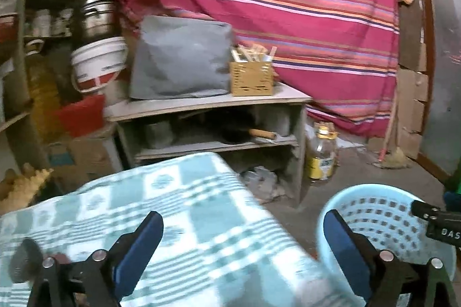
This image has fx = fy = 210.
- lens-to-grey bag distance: 694 millimeters.
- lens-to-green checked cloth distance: 193 millimeters.
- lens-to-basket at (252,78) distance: 715 millimeters.
